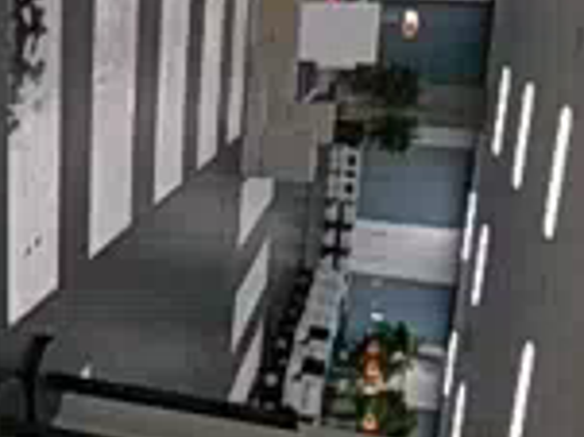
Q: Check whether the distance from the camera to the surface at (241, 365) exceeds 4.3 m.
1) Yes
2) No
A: 1
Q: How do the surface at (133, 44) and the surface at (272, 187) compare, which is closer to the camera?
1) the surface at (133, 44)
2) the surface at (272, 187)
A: 1
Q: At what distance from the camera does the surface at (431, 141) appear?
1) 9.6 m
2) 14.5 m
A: 2
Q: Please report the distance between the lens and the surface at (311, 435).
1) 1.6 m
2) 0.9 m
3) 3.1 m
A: 3
